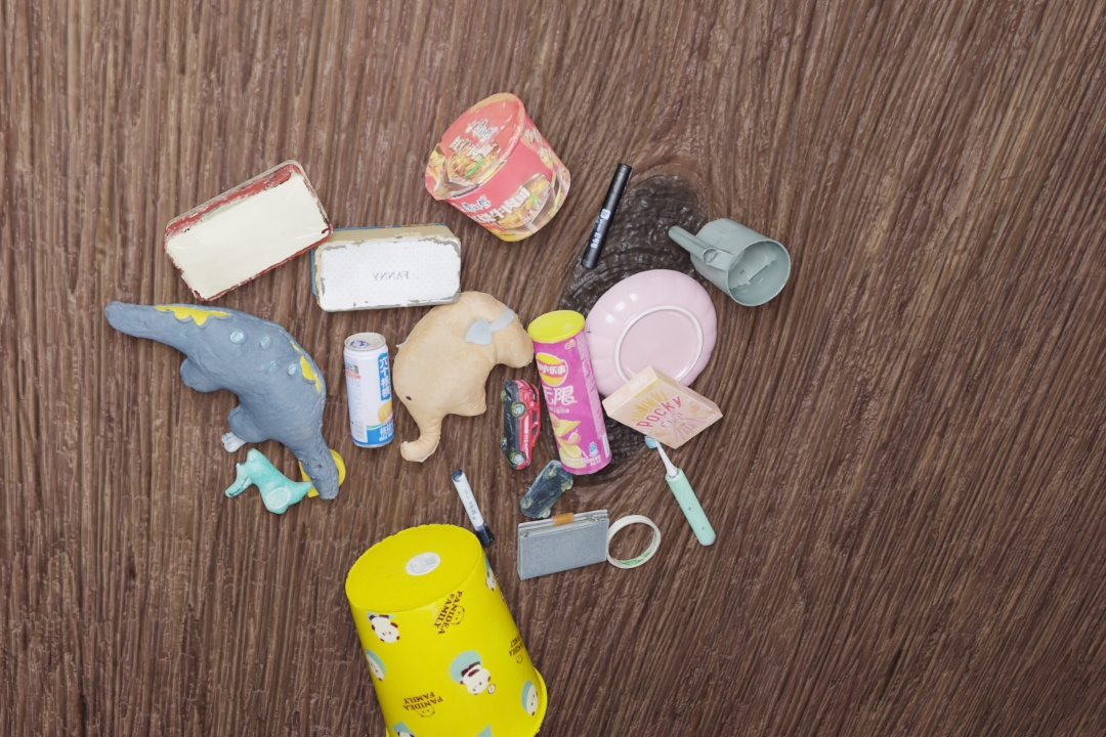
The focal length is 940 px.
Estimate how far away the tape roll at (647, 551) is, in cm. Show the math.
Opposite edges: (606, 541), (661, 541)
Actual size parallel to the image plane: about 8.0 cm
Size in the image = 661 - 606 = 55 px
Depth = focal length * actual size / size in the image = 940 * 8.0 / 55 = 136.7 cm
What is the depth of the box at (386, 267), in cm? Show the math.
Opposite edges: (311, 271), (461, 263)
Actual size parallel to the image plane: about 17.4 cm
Size in the image = sqrt((461 - 311)^2 + (271 - 263)^2) = 150 px
Depth = focal length * actual size / size in the image = 940 * 17.4 / 150 = 109.0 cm
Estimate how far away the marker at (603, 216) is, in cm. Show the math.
Opposite edges: (627, 164), (586, 269)
Actual size parallel to the image plane: about 13.7 cm
Size in the image = sqrt((627 - 586)^2 + (269 - 164)^2) = 113 px
Depth = focal length * actual size / size in the image = 940 * 13.7 / 113 = 114.0 cm
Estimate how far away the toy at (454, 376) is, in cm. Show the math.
Opposite edges: (522, 323), (400, 453)
Actual size parallel to the image plane: about 21.7 cm
Size in the image = sqrt((522 - 400)^2 + (453 - 323)^2) = 178 px
Depth = focal length * actual size / size in the image = 940 * 21.7 / 178 = 114.6 cm
